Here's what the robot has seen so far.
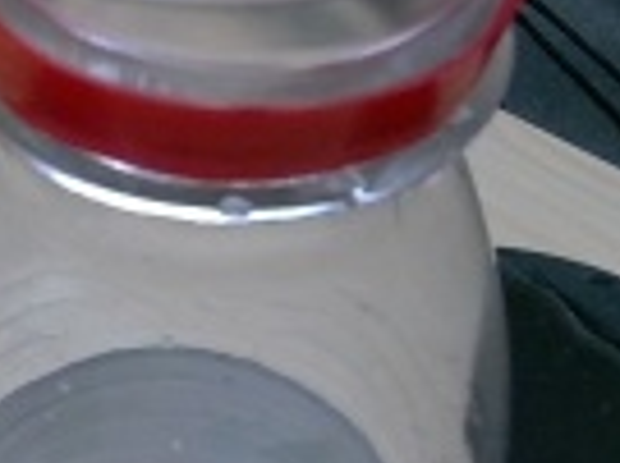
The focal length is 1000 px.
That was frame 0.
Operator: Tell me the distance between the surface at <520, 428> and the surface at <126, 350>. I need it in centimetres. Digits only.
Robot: 4.0
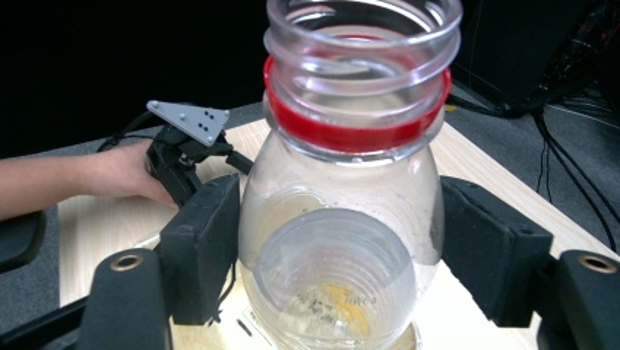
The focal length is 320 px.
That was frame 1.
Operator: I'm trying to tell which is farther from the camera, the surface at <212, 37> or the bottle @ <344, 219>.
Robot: surface at <212, 37>
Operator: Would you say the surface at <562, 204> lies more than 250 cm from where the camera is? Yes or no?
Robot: no
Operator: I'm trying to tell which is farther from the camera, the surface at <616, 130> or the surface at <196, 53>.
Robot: surface at <616, 130>
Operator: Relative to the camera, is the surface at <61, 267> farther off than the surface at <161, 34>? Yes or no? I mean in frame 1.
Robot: no
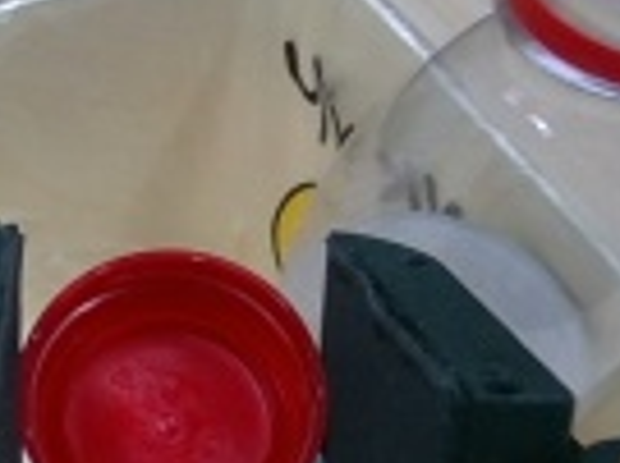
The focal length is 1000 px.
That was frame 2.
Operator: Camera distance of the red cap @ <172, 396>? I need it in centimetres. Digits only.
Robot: 10.2
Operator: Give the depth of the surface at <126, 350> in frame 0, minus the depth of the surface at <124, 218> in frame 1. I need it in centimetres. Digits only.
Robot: -33.7
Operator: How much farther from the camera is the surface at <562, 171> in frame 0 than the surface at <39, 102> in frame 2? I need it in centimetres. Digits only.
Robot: 19.0
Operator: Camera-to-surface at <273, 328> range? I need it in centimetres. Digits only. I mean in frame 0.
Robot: 7.1
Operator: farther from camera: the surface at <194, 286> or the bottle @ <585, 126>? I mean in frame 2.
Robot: bottle @ <585, 126>
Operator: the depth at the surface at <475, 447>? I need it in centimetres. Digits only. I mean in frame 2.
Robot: 7.7
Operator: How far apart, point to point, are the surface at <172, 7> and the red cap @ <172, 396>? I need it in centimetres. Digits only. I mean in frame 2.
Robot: 17.7
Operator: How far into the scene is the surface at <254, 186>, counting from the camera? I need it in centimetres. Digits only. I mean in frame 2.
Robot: 31.5
